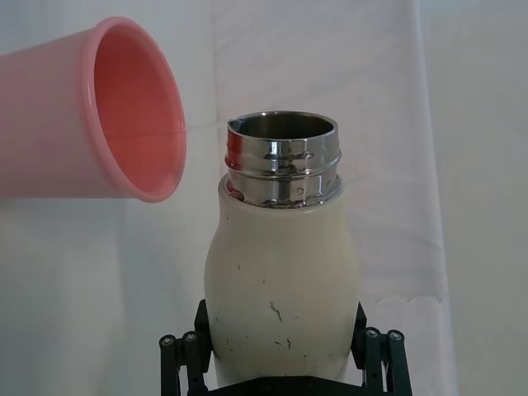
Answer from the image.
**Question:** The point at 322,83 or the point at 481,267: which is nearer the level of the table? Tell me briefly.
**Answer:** The point at 322,83 is lower.

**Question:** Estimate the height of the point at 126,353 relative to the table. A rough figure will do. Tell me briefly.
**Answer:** Its height is 0 mm.

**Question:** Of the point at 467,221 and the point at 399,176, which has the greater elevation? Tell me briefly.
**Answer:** The point at 467,221 is higher.

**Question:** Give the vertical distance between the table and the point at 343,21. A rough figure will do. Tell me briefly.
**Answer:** It's 191 mm up.

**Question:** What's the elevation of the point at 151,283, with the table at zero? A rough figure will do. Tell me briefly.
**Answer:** It's 0 mm up.

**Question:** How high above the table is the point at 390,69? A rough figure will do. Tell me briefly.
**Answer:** It's 245 mm up.

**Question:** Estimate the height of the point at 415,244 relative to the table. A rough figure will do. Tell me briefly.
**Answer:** Its height is 257 mm.

